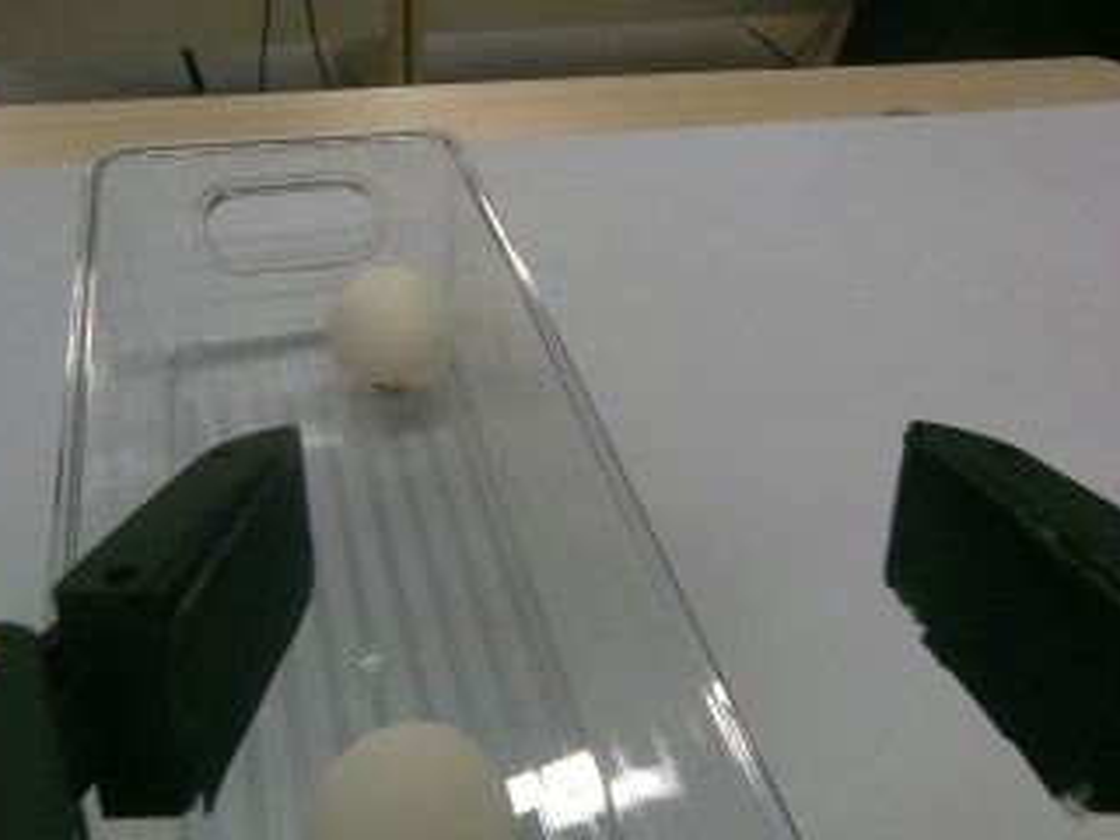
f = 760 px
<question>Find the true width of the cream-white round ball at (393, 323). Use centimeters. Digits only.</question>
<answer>3.8</answer>
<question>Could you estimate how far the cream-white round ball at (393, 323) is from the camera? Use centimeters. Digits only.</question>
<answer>22.6</answer>
